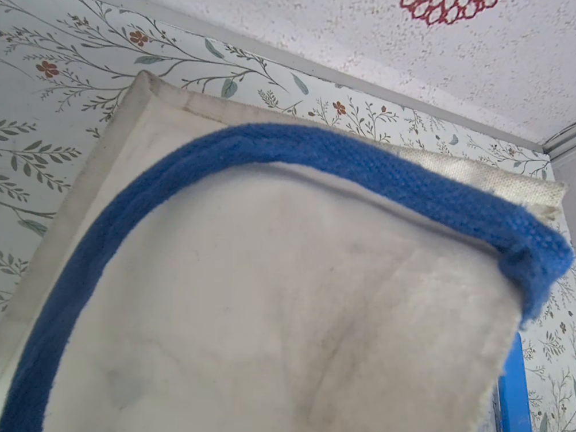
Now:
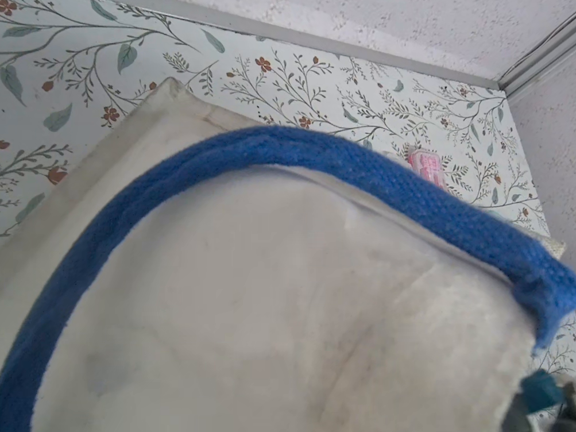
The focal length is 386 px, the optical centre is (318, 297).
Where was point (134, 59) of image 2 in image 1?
[234, 92]
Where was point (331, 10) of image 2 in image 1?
[401, 68]
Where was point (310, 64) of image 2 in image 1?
[378, 112]
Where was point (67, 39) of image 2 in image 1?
[183, 70]
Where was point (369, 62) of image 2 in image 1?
[429, 116]
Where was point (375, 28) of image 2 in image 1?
[437, 87]
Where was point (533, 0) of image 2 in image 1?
out of view
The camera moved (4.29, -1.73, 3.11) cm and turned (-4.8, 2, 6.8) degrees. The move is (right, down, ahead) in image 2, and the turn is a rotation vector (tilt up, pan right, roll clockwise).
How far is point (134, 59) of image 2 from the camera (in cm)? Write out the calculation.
Match in image 1: (234, 92)
Lens distortion: small, but non-square pixels can throw off triangulation
Depth by eye: about 35.6 cm
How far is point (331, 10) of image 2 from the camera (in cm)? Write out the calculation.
Match in image 1: (401, 68)
Lens distortion: small, but non-square pixels can throw off triangulation
Depth by eye: about 49.5 cm
